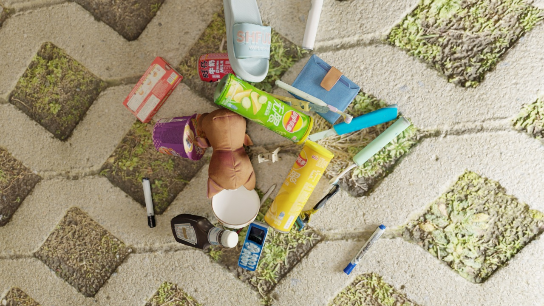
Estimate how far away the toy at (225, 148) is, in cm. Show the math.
Edge pixels: (217, 109), (234, 189)
True span parallel to the image plane ≈ 18.8 cm
Apparent span = √((234 − 217)² + (189 − 109)²) = 82 px
Focal length ≈ 390 px
Depth = focal length × true span / apparent span = 390 × 18.8 / 82 = 89.4 cm
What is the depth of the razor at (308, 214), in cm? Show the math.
Edge pixels: (336, 183), (296, 227)
True span parallel to the image plane ≈ 13.9 cm
Apparent span = √((336 − 296)² + (227 − 183)²) = 59 px
Depth = focal length × true span / apparent span = 390 × 13.9 / 59 = 91.9 cm
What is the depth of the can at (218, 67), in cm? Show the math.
Edge pixels: (198, 70), (233, 70)
True span parallel to the image plane ≈ 8.2 cm
Apparent span = 233 − 198 = 35 px
Depth = focal length × true span / apparent span = 390 × 8.2 / 35 = 91.4 cm
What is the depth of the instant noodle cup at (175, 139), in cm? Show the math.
Edge pixels: (155, 147), (205, 148)
True span parallel to the image plane ≈ 11.8 cm
Apparent span = √((205 − 155)² + (148 − 147)²) = 50 px
Depth = focal length × true span / apparent span = 390 × 11.8 / 50 = 92.0 cm
